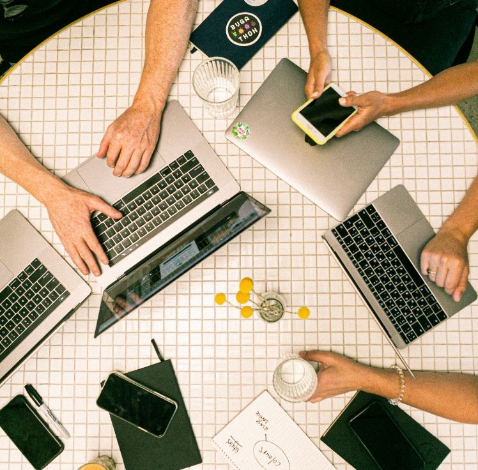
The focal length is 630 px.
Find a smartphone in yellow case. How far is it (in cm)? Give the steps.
Pixel: (323, 114)
Opposite edges: (303, 131), (346, 95)
Size in the image = √((346 − 303)² + (131 − 95)²) = 56 px
Physical size ≈ 10.2 cm
Depth = focal length × physical size ÷ size in the image = 630 × 10.2 ÷ 56 = 114.8 cm
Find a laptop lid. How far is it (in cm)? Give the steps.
Pixel: (177, 258)
Opposite edges: (94, 332), (255, 200)
Size in the image = √((255 − 94)² + (332 − 200)²) = 208 px
Physical size ≈ 36.5 cm
Depth = focal length × physical size ÷ size in the image = 630 × 36.5 ÷ 208 = 110.6 cm
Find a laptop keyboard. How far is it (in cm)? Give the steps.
Pixel: (389, 274)
Opposite edges: (351, 217), (426, 331)
Size in the image = √((426 − 351)² + (331 − 217)²) = 136 px
Physical size ≈ 25.4 cm
Depth = focal length × physical size ÷ size in the image = 630 × 25.4 ÷ 136 = 117.7 cm
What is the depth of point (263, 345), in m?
1.210
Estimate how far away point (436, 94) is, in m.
1.198
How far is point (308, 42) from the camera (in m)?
1.228
